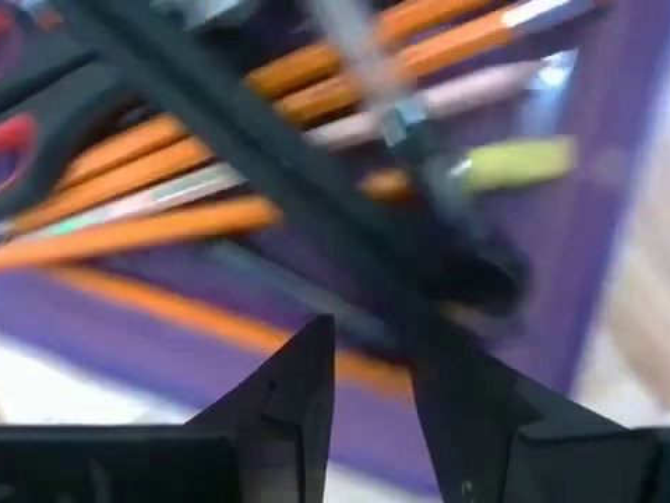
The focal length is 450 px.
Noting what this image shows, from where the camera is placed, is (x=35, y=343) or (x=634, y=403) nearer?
(x=634, y=403)

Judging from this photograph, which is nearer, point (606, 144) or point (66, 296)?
point (606, 144)

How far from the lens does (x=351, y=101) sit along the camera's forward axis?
114 mm

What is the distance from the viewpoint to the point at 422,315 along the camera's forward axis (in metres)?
0.106

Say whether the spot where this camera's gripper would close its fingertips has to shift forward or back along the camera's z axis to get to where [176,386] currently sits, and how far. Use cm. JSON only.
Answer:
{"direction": "forward", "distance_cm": 5.0}

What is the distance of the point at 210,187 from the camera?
0.411ft

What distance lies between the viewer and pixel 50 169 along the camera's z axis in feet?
0.440

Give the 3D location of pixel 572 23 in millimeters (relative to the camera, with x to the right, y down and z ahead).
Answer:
(58, -56, 111)

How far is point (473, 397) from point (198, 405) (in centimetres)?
11.6

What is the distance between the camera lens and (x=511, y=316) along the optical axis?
118 millimetres

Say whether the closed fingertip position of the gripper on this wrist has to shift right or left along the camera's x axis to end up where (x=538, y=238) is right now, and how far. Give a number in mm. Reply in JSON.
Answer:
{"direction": "right", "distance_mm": 45}

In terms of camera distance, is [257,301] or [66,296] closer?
[257,301]

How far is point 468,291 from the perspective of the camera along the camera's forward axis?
114 mm

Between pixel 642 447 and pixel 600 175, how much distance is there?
9.3 centimetres

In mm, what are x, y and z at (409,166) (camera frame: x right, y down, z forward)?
(18, -21, 111)

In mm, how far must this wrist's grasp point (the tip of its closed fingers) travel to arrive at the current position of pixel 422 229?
28

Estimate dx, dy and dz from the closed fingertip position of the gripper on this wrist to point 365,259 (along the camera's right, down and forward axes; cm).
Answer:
(-0.1, -1.7, 0.5)

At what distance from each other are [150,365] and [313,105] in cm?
10.9

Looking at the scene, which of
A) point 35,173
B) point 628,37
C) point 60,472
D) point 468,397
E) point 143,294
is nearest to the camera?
point 60,472

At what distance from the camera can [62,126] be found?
0.131m

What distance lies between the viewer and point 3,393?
0.604ft

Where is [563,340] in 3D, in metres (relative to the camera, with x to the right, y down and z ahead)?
(0.060, 0.024, 0.120)

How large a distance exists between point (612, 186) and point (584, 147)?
0.012m

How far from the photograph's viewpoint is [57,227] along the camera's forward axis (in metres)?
0.143

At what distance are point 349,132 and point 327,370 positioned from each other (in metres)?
0.062

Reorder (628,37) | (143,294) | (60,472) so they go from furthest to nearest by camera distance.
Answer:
(143,294) → (628,37) → (60,472)

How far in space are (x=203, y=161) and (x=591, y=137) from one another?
10.1cm
